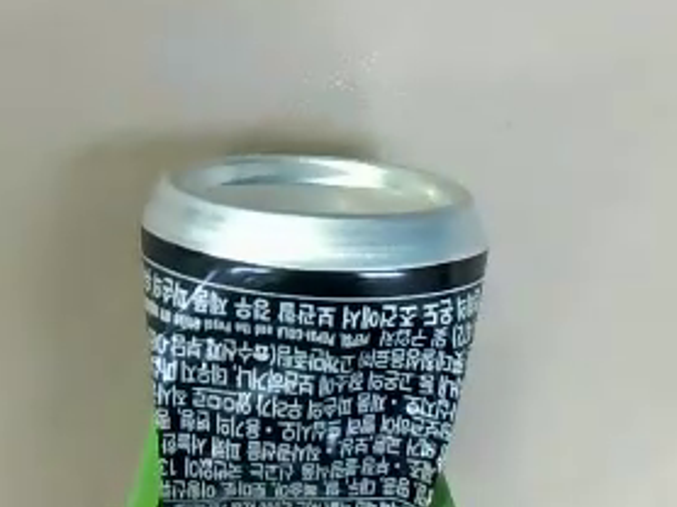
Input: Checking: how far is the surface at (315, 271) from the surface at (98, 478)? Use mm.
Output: 86 mm
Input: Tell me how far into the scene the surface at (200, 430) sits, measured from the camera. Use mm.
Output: 112 mm
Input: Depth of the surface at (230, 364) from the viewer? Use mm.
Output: 109 mm
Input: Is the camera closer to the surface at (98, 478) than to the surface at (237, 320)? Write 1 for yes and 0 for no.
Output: 0
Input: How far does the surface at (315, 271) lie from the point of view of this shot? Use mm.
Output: 106 mm
